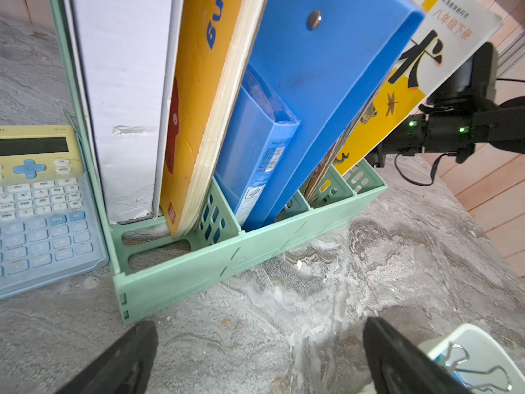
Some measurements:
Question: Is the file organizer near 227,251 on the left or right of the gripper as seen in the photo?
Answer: left

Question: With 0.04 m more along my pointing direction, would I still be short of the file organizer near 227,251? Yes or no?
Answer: yes

